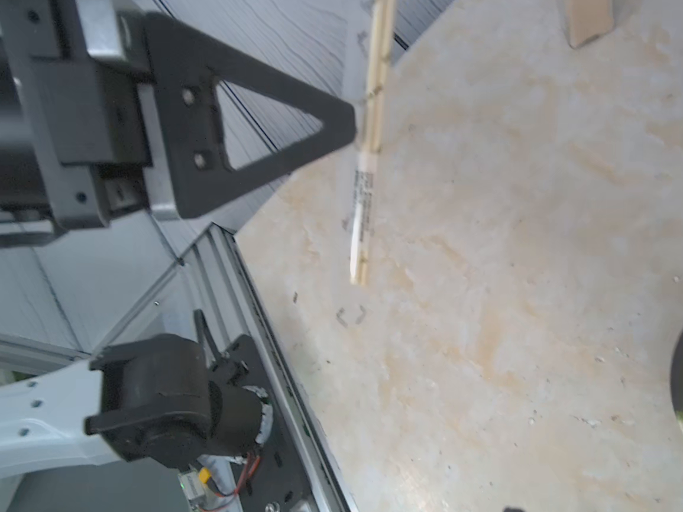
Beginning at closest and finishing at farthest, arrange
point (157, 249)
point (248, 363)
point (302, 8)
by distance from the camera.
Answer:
point (248, 363) → point (302, 8) → point (157, 249)

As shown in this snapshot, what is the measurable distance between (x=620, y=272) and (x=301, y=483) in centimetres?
31.1

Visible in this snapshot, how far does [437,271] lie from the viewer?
1.200 feet

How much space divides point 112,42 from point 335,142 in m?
0.079

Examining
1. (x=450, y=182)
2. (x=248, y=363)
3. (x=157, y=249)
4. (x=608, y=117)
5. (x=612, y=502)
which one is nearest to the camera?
(x=612, y=502)

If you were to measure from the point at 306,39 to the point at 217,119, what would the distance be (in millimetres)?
410

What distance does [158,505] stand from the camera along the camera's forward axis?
44.7 centimetres

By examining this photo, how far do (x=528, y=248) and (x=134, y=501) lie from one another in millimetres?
492

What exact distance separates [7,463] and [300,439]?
199 mm

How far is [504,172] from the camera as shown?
0.367 metres

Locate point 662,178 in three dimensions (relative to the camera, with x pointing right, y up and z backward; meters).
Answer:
(0.252, 0.057, -0.279)

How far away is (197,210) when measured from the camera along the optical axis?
0.515 ft

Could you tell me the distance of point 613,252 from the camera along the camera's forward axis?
279 millimetres

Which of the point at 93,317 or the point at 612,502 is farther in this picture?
the point at 93,317

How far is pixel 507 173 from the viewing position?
14.37 inches

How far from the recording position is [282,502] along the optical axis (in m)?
0.349

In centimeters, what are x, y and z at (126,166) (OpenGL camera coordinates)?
(-6.6, 2.5, -14.2)

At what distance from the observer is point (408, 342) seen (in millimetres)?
354

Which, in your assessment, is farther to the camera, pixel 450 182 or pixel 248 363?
pixel 248 363

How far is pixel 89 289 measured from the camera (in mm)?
599

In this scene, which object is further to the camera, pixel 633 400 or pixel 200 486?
pixel 200 486

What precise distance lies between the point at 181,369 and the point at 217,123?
0.220 meters

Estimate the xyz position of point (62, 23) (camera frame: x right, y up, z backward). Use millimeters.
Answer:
(-72, 57, -127)
